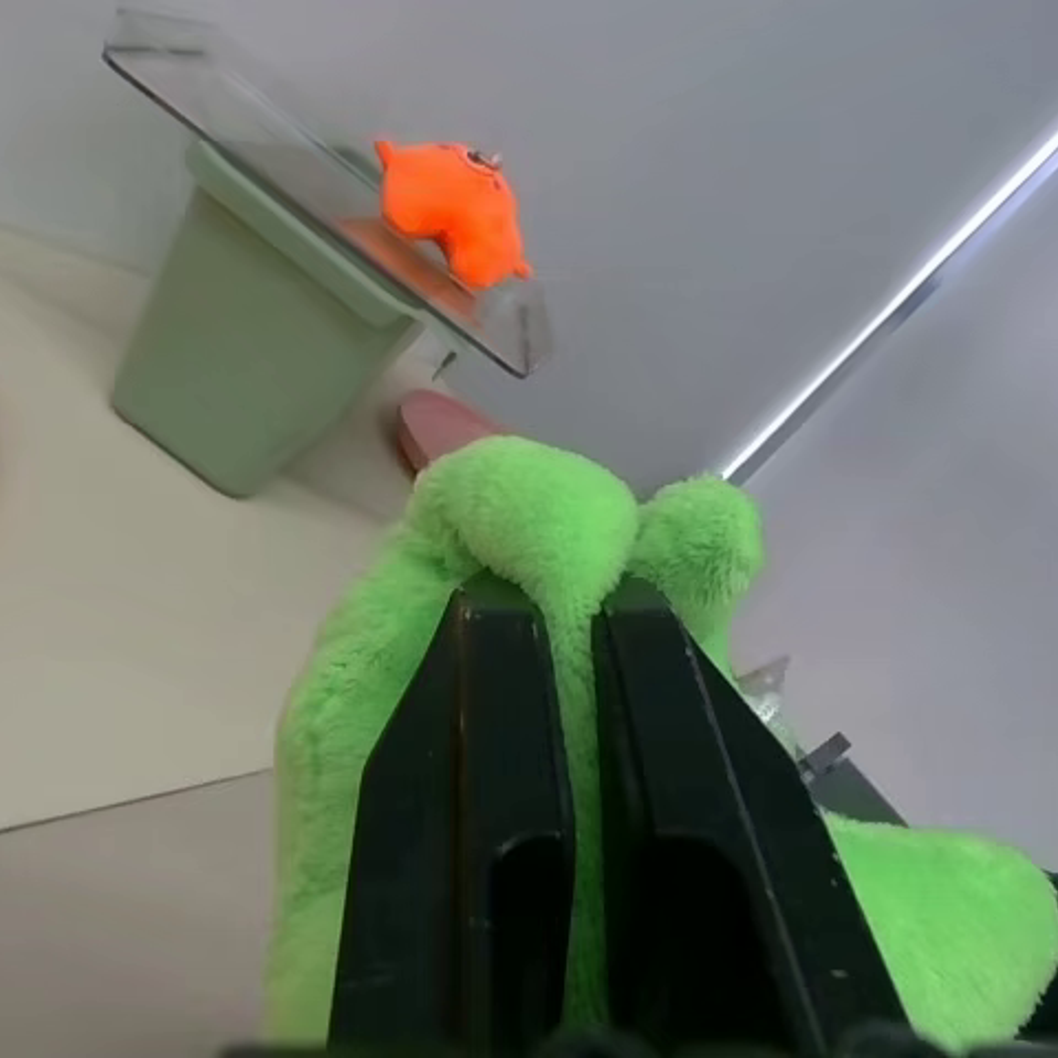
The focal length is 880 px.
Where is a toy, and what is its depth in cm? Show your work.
Position in the image: (450, 197)
Edges: (435, 145), (466, 285)
Apparent size = sqrt((466 - 435)**2 + (285 - 145)**2) = 143 px
Physical size ~ 8.8 cm
Distance from the camera = focal length * physical size / apparent size = 880 * 8.8 / 143 = 54.2 cm
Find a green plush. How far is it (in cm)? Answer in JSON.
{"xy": [964, 913], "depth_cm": 8.9}
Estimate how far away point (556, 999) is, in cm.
6.5
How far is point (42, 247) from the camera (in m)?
0.551
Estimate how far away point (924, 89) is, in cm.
88.6
